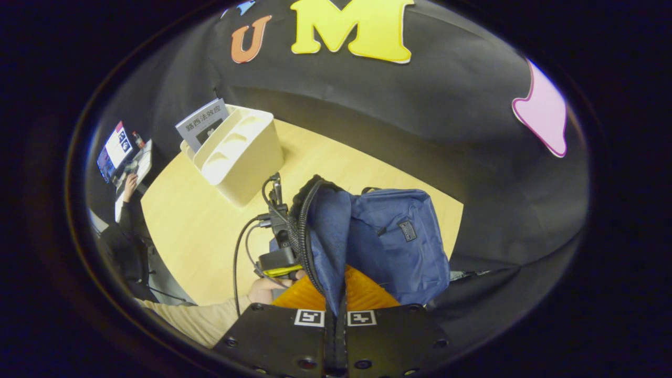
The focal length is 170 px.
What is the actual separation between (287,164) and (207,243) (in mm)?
365

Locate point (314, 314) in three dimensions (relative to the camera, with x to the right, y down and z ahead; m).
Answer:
(-0.009, 0.061, 0.068)

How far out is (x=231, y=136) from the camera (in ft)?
1.13

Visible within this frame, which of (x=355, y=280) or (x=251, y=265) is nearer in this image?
(x=355, y=280)

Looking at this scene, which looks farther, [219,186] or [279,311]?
[219,186]

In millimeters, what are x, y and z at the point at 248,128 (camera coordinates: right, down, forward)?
(-211, -217, 354)

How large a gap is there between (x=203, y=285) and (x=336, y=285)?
49.7cm

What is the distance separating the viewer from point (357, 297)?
9.1cm

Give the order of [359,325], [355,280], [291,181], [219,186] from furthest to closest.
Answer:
[291,181] > [219,186] > [355,280] > [359,325]

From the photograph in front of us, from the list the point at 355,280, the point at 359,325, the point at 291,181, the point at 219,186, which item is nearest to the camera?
the point at 359,325

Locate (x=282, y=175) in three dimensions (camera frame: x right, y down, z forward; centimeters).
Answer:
(-14.4, -9.7, 47.6)

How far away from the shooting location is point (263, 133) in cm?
33.0

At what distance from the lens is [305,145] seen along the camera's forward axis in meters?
0.52

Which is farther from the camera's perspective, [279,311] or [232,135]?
[232,135]

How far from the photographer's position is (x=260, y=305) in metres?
0.07

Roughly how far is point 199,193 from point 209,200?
0.254 feet

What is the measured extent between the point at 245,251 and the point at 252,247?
2.3cm

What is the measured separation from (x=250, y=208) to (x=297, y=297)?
0.41 meters

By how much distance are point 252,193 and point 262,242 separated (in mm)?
153

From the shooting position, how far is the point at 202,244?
1.286 feet

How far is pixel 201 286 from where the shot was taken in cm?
34.0

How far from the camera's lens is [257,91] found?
1.548 feet

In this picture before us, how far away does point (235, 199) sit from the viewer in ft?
1.24
